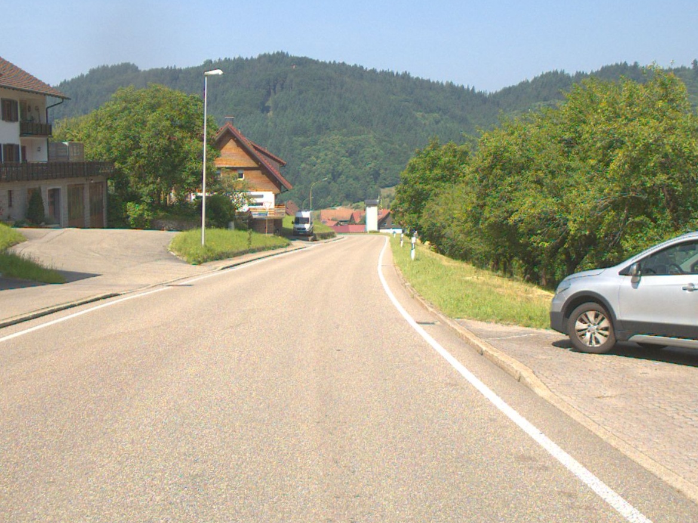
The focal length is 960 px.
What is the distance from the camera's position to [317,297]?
2241 centimetres

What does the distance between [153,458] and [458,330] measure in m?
9.17

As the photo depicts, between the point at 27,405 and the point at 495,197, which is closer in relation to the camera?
the point at 27,405

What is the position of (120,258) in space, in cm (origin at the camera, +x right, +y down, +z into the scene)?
(-922, -11, 3844)

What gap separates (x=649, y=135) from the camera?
21.7 metres

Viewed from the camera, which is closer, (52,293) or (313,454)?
(313,454)

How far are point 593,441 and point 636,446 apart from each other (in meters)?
0.34

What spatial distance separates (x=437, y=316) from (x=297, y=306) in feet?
10.5

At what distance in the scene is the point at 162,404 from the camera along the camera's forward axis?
28.2ft

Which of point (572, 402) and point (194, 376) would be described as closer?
point (572, 402)

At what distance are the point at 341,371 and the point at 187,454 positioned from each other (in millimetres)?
4262

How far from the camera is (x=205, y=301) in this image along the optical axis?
20807mm

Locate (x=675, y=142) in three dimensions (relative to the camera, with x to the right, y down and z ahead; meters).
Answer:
(7.55, -2.65, 22.79)

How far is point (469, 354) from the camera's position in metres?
12.6

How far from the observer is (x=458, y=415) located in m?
8.42

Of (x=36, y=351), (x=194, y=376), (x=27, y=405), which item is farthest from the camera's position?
(x=36, y=351)

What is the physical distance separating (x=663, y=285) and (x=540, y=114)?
18672 mm

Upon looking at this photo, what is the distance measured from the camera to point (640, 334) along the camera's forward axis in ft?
39.6

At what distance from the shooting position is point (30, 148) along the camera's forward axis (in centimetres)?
6687

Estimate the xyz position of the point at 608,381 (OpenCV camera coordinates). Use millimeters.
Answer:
(2730, 1204, 10367)

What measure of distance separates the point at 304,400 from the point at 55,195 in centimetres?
6149

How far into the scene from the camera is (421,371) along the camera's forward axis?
11039 mm

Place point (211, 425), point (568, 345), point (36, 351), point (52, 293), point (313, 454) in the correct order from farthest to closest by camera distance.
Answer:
point (52, 293) > point (568, 345) > point (36, 351) > point (211, 425) > point (313, 454)
